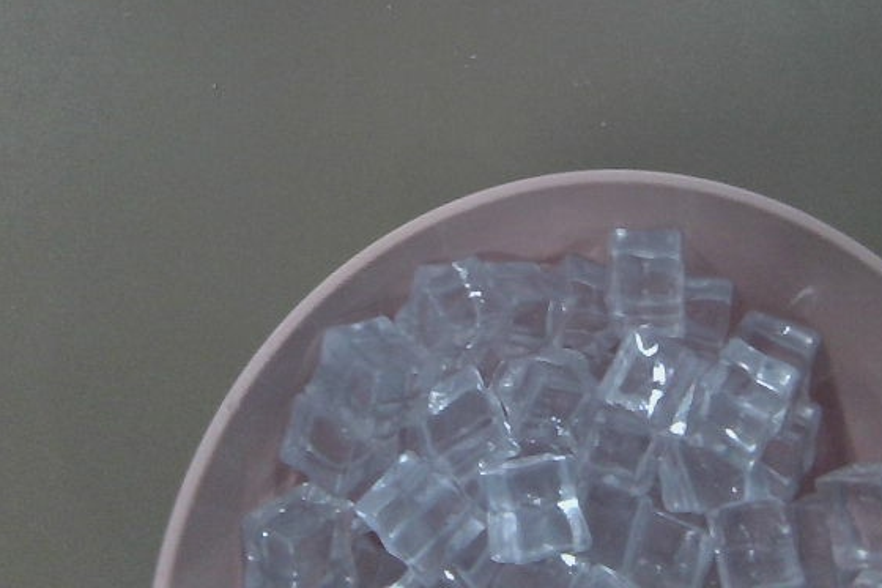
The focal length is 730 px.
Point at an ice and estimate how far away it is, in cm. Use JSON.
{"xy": [536, 517], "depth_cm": 19.5}
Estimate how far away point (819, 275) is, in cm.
19.2
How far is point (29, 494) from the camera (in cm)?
25.0
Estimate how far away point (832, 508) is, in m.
0.202
